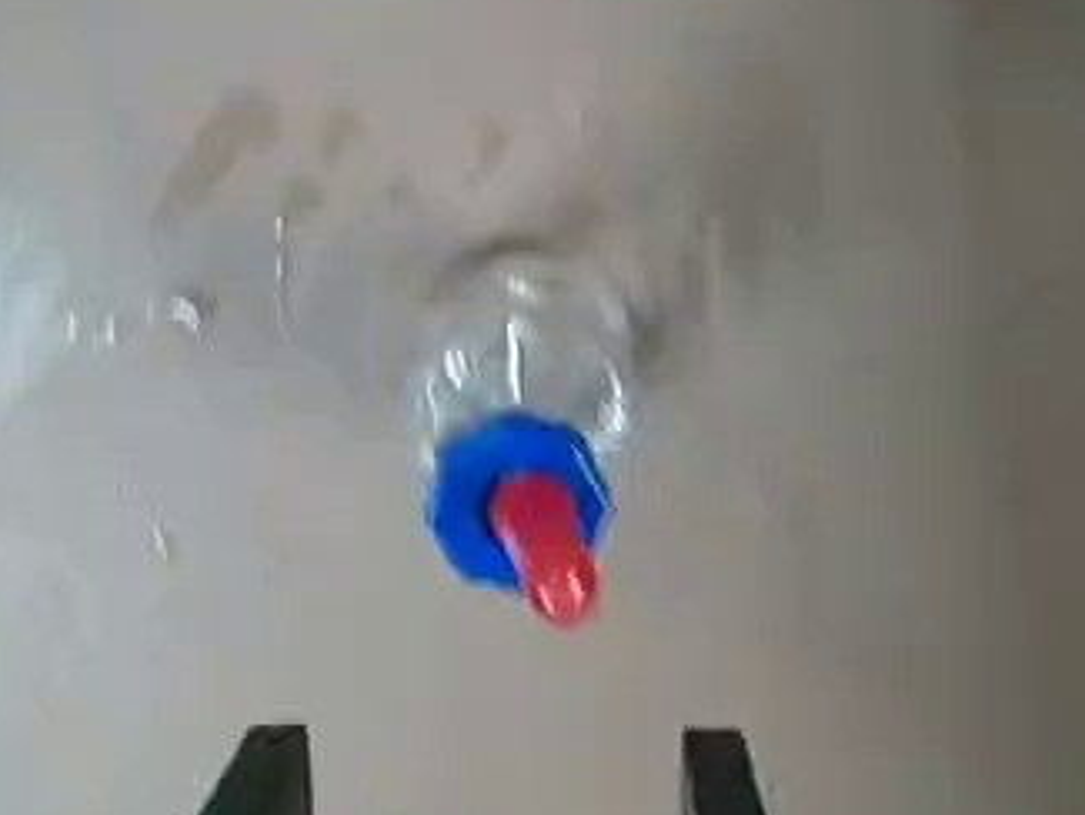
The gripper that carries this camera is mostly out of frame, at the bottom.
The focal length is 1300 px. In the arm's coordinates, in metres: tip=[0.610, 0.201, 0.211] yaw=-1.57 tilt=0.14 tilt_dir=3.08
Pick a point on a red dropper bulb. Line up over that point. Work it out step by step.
Red dropper bulb: pixel (535, 516)
Where the gripper would land: (531, 500)
Gap right in the picture ~ 0.001 m
Gap up in the picture ~ -0.002 m
Picture right, in the arm's axes = (cos(yaw), sin(yaw)) = (cos(-1.57), sin(-1.57)) = (0.001, -1.000)
Picture up, in the arm's axes = (-sin(yaw), cos(yaw)) = (1.000, 0.001)
Move = gap right * picture right + gap up * picture up = 0.001 * (0.001, -1.000) + (-0.002) * (1.000, 0.001) = (-0.002, -0.001) m
Target = tip + move = (0.610, 0.201) + (-0.002, -0.001) = (0.608, 0.200) m
Distance to move = sqrt((-0.002)**2 + (-0.001)**2) = 0.002 m
Lined up to begin with (within 0.02 m)? 0.002 < 0.02, so yes
